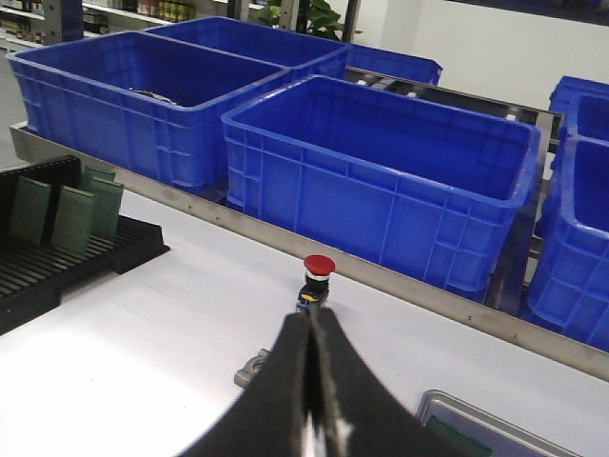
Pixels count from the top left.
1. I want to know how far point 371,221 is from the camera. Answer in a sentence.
From where the picture was taken, point 371,221 is about 64.4cm away.
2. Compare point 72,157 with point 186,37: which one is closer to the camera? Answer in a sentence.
Between point 72,157 and point 186,37, the one that comes first in depth is point 72,157.
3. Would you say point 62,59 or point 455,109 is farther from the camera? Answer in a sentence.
Comparing point 455,109 and point 62,59, the more distant object is point 62,59.
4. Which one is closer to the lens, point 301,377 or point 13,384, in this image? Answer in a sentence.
Of point 301,377 and point 13,384, the camera is closer to point 301,377.
